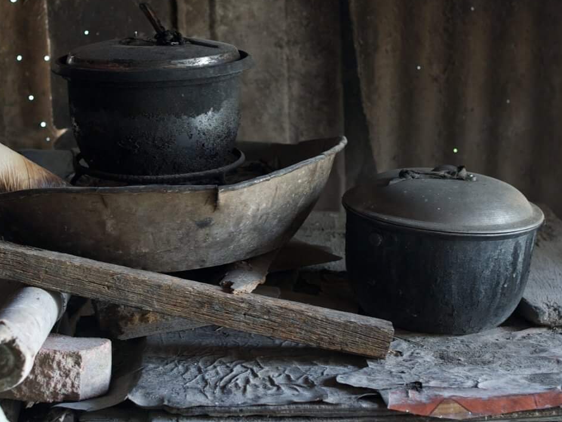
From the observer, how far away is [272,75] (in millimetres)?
4079

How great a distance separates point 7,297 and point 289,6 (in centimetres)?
215

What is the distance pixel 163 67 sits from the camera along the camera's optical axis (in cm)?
239

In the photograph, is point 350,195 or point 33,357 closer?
point 33,357

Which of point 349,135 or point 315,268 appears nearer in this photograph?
point 315,268

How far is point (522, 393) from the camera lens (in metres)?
2.27

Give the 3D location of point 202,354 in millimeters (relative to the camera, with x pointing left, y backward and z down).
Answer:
(202, -2484, 368)

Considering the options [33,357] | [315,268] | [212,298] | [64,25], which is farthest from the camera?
[64,25]

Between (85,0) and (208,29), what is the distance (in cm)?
52

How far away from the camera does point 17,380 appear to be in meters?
1.86

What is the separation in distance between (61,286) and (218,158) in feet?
2.08

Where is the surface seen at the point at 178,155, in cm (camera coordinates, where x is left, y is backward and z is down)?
(27, -252, -15)

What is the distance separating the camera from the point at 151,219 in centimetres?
231

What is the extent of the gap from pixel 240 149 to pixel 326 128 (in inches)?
45.9

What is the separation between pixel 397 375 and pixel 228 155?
0.80 metres

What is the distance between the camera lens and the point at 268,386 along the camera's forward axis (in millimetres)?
2317

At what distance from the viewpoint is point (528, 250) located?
8.25 feet

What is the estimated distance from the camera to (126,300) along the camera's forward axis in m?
2.22

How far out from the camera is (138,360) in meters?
2.45

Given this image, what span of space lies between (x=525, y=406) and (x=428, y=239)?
45cm

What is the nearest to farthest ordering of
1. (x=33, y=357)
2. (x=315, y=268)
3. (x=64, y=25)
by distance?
(x=33, y=357) < (x=315, y=268) < (x=64, y=25)

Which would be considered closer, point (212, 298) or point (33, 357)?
point (33, 357)

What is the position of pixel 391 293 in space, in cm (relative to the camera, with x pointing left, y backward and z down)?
(-28, -251, 21)
